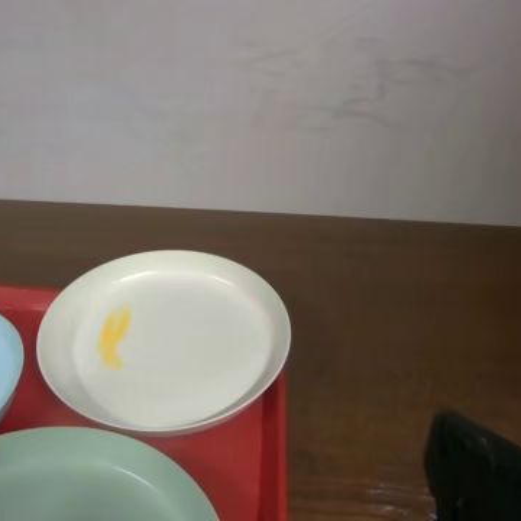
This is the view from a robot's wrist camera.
Prompt: Which direction of camera yaw, right or left, would bring the white plate @ (164, 375) closer to the middle of the image?
Response: left

Prompt: If I poke the white plate @ (164, 375) on its left side, will it slide toward the centre of the photo?
Response: yes

